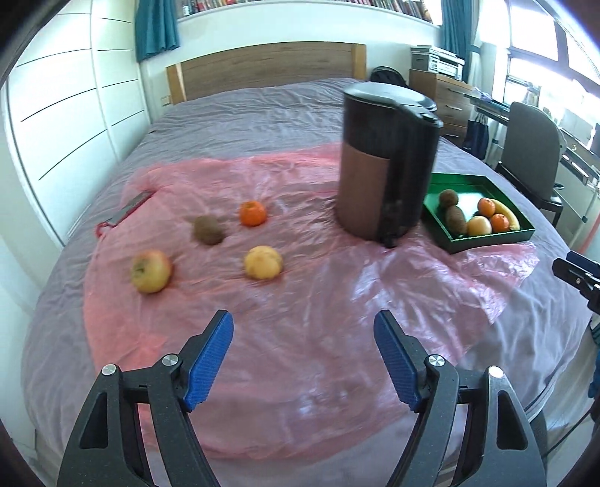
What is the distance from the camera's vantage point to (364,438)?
0.533 feet

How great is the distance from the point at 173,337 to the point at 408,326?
0.290m

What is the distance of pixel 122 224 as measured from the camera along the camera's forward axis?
426 mm

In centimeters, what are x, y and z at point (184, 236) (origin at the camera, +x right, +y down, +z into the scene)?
(-20.8, -2.9, 37.8)

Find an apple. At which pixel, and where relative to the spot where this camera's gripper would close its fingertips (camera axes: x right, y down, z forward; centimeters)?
(151, 271), offset (-22.7, -0.7, 16.8)

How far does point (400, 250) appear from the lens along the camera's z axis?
1.080 feet

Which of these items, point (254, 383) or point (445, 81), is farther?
point (445, 81)

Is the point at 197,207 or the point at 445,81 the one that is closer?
the point at 197,207

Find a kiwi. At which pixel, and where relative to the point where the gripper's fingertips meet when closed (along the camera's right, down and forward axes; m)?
[208, 229], offset (-0.154, -0.073, 0.235)

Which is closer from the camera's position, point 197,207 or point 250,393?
point 250,393

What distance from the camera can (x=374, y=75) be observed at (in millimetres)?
1385

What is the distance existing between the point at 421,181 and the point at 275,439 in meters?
0.302

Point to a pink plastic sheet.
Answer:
(300, 300)

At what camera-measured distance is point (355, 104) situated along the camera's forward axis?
23.5 cm

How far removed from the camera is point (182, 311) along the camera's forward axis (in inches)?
10.91

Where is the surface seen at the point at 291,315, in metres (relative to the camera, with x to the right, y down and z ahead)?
(-0.011, 0.076, 0.273)

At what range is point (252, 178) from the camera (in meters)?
0.486

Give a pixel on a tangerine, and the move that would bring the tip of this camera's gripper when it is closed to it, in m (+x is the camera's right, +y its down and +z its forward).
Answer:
[253,214], offset (-0.079, -0.101, 0.255)

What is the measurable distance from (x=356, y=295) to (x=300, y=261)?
10.0 centimetres

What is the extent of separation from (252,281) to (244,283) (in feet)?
0.038

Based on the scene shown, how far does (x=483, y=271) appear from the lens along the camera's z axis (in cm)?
27.3
